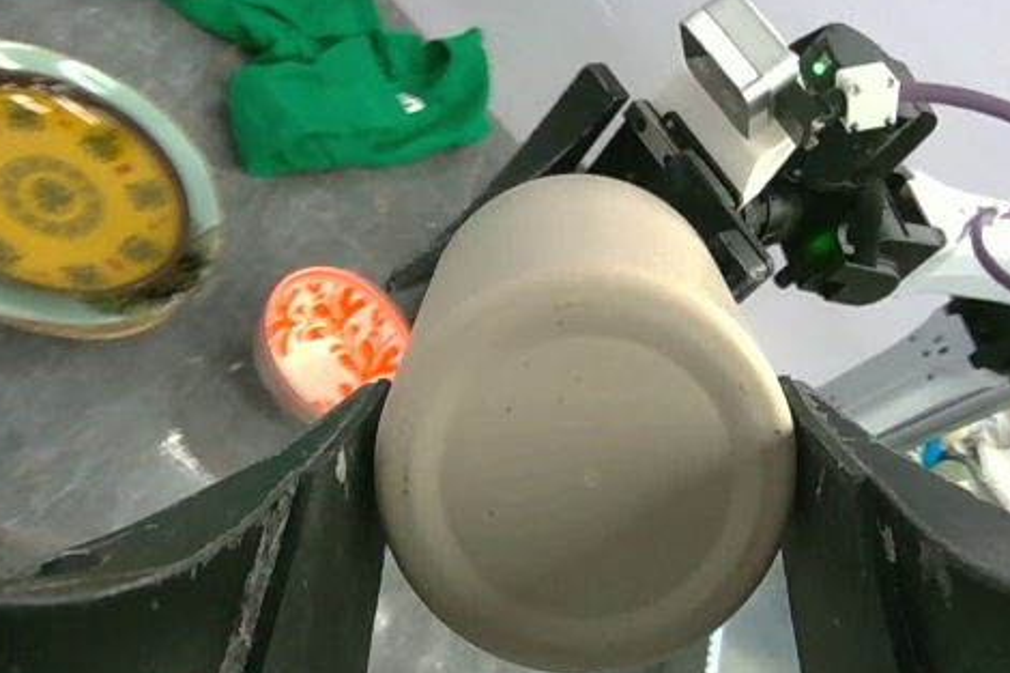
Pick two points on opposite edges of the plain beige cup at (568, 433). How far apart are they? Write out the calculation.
Actual size ~ 5.8 cm
Endpoints: (387, 532), (749, 335)
Size in the image = sqrt((749 - 387)**2 + (532 - 335)**2) = 412 px
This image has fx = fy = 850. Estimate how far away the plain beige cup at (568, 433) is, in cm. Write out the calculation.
Depth = focal length * actual size / size in the image = 850 * 5.8 / 412 = 12.0 cm
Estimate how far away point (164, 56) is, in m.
0.631
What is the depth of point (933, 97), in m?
0.378
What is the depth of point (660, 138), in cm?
34.0
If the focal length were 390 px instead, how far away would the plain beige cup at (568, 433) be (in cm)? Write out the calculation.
Depth = focal length * actual size / size in the image = 390 * 5.8 / 412 = 5.5 cm
